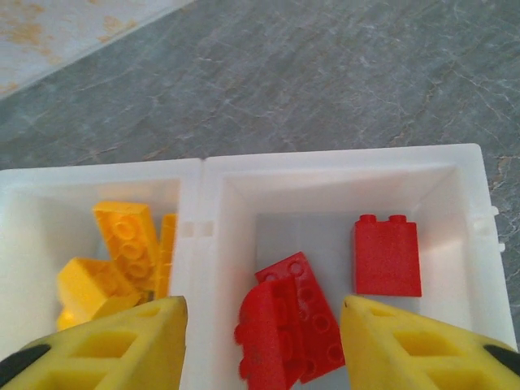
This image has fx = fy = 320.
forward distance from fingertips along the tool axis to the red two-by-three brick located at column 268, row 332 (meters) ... 0.031
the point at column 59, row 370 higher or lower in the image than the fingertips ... lower
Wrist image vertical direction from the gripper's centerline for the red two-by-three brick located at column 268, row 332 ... down
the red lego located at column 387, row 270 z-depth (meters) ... 0.164
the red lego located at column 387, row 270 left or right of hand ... right
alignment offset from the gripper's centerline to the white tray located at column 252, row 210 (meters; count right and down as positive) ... (-0.007, 0.027)
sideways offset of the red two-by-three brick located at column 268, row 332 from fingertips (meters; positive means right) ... 0.002
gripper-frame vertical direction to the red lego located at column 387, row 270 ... down
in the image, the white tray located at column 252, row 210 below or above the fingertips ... above
